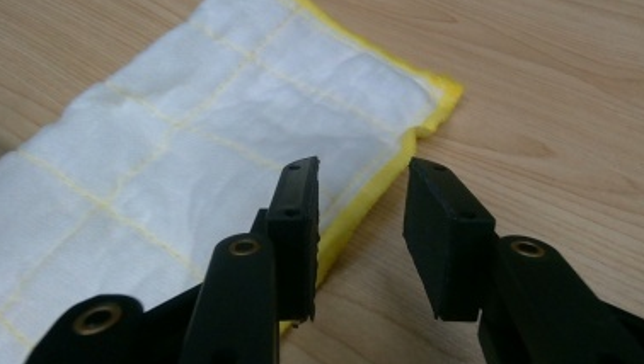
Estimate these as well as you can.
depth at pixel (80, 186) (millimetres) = 154
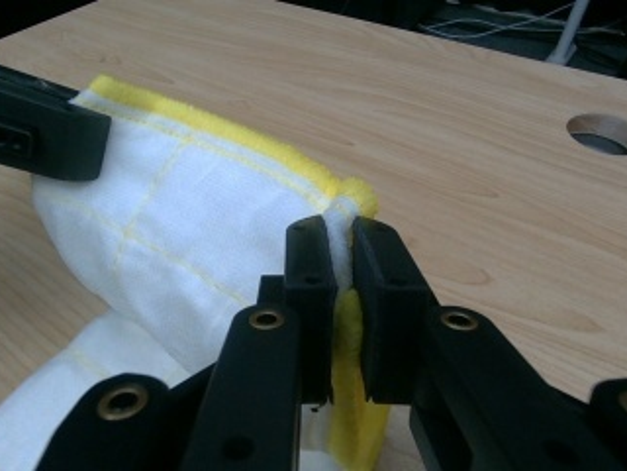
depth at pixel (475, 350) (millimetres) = 65
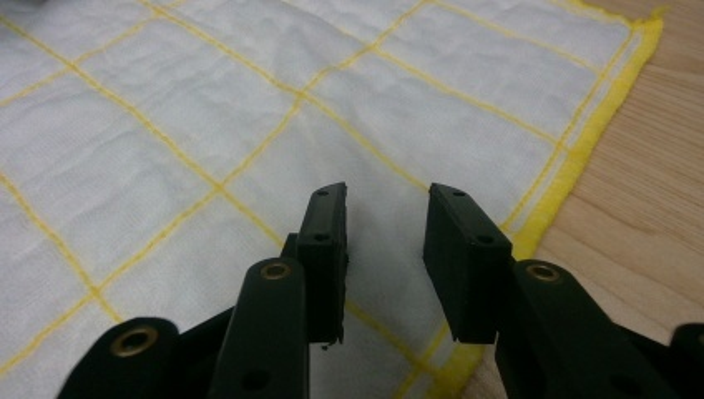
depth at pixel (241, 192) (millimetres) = 122
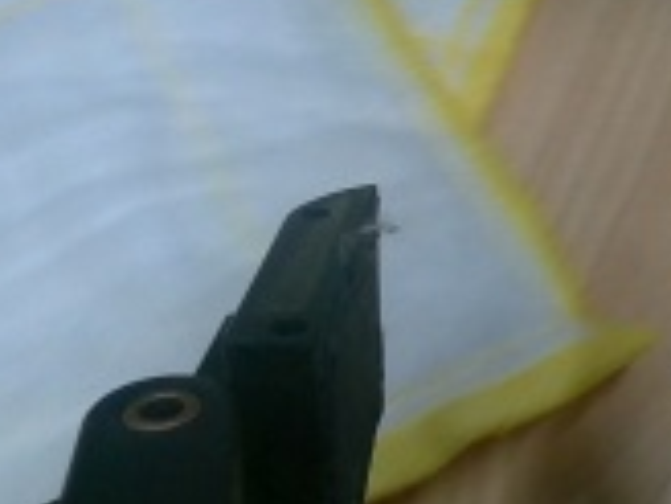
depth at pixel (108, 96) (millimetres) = 173
